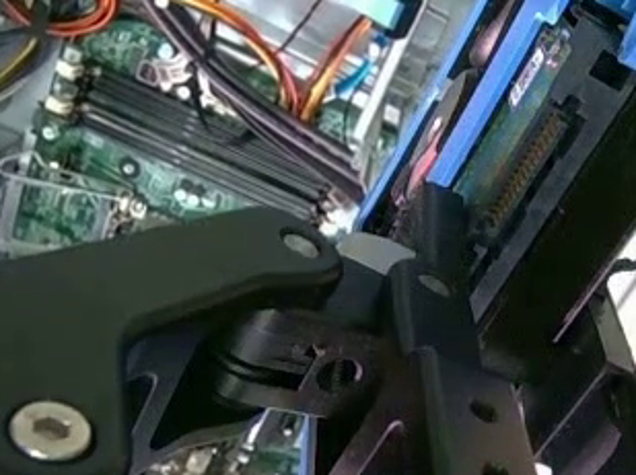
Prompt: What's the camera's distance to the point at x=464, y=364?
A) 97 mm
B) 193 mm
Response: A

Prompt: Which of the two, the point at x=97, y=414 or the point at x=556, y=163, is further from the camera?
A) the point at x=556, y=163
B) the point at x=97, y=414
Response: A

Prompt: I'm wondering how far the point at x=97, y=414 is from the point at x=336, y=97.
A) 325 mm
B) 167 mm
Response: A

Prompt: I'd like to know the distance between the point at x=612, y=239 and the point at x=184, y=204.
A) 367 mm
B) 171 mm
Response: A

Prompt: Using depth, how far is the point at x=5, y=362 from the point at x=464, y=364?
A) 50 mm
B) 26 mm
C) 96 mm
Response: A

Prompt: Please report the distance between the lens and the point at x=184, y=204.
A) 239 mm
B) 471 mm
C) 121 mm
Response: B

